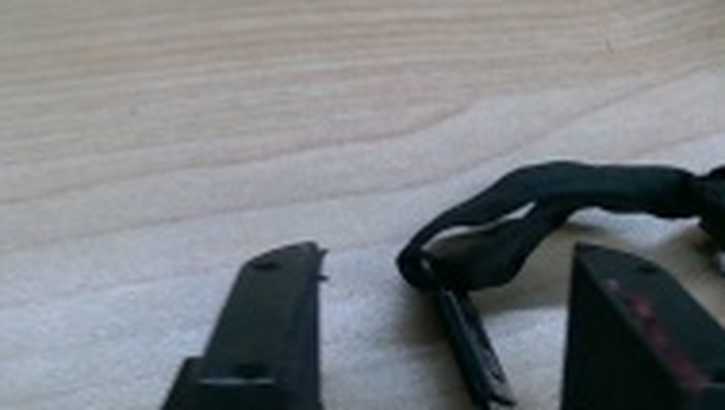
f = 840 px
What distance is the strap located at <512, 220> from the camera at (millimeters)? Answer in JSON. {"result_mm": 123}
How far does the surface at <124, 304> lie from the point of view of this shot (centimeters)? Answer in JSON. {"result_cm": 12.0}
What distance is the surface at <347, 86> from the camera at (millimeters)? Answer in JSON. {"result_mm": 141}
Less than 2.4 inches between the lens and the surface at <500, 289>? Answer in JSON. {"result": false}
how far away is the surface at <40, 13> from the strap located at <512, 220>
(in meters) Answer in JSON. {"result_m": 0.088}
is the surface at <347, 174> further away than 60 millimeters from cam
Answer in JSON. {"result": true}
